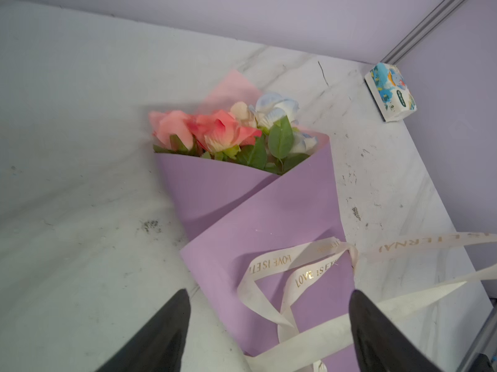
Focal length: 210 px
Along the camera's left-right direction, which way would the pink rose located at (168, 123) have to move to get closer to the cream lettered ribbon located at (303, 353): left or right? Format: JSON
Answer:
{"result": "right"}
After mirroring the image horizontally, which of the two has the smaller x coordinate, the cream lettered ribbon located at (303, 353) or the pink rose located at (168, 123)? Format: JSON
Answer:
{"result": "the cream lettered ribbon"}
